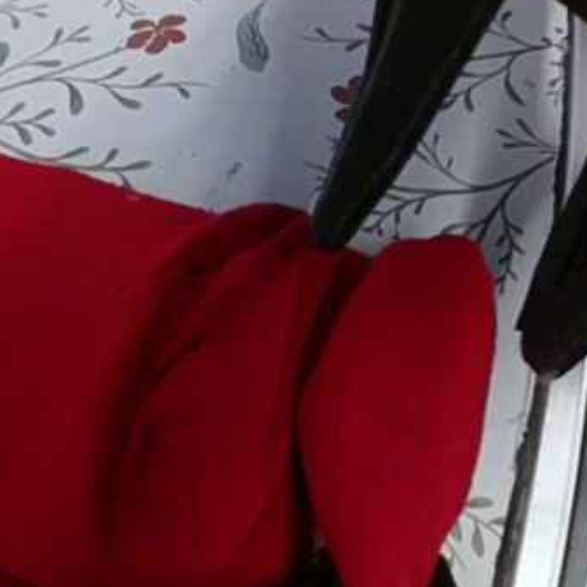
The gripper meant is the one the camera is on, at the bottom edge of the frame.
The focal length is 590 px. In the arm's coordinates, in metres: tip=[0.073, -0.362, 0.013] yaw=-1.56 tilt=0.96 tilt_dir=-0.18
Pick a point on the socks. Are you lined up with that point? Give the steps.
Socks: at (93, 392)
Where the gripper would land if it went straight down: (383, 577)
Gap right in the picture ~ -0.053 m
Gap up in the picture ~ 0.029 m
Picture right, in the arm's axes = (cos(yaw), sin(yaw)) = (cos(-1.56), sin(-1.56)) = (0.011, -1.000)
Picture up, in the arm's axes = (-sin(yaw), cos(yaw)) = (1.000, 0.011)
Move = gap right * picture right + gap up * picture up = -0.053 * (0.011, -1.000) + 0.029 * (1.000, 0.011) = (0.028, 0.053) m
Goal = tip + move = (0.073, -0.362) + (0.028, 0.053) = (0.101, -0.309) m
Length of the move = sqrt(0.028**2 + 0.053**2) = 0.060 m
Lined up (within 0.02 m)? 0.060 >= 0.02, so no
